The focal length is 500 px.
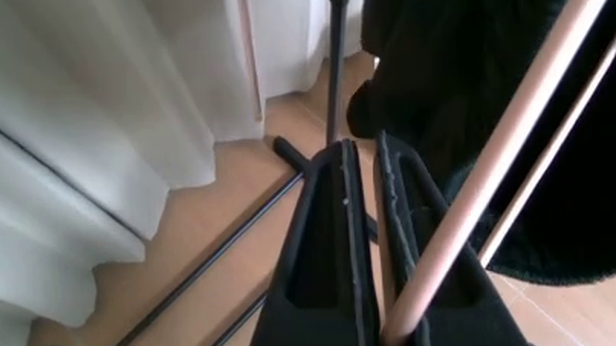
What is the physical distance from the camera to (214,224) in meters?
1.268

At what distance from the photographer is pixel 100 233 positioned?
1.014 meters

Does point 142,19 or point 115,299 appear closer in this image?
point 142,19

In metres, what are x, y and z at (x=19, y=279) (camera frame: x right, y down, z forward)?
(-0.531, 0.196, 0.927)

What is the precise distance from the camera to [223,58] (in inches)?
37.41

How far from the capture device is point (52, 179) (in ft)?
2.659

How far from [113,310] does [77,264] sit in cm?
16.9

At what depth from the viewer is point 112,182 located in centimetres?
96.5

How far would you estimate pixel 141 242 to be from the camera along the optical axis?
1191mm

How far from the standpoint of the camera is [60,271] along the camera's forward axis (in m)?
1.034

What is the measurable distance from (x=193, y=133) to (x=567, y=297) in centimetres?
96.5

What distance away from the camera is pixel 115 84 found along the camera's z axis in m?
0.791

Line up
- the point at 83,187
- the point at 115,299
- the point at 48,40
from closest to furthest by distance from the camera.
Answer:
the point at 48,40, the point at 83,187, the point at 115,299

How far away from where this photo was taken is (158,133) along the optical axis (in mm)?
969

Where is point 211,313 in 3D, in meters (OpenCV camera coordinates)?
(-0.227, 0.332, 1.181)

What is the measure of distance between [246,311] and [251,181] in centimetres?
33.6

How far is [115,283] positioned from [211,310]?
0.245m

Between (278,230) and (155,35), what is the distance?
1.994ft

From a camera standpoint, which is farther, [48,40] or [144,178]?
[144,178]

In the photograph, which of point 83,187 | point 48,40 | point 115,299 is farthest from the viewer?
point 115,299

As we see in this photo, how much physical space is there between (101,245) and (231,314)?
1.094 ft

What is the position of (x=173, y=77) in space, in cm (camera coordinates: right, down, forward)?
(-24.0, -17.0, 90.0)

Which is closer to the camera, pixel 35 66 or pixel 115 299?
pixel 35 66
